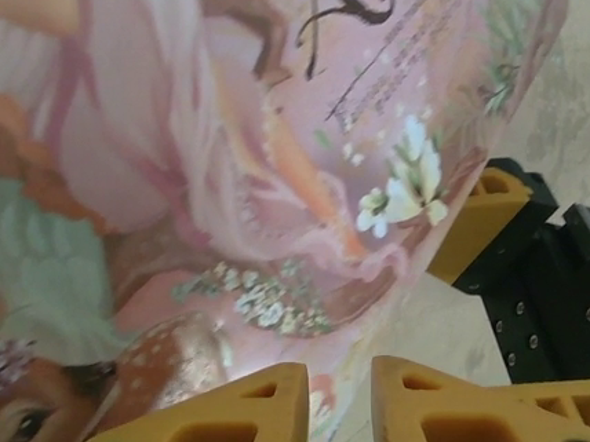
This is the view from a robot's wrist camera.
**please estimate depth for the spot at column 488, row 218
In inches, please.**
8.1 inches

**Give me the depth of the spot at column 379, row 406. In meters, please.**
0.078 meters

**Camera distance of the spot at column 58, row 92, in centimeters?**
8.0 centimeters

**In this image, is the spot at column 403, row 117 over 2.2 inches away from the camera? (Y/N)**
Y

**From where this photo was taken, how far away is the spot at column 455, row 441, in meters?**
0.073 meters

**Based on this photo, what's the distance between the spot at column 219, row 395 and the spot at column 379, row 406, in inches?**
0.9 inches

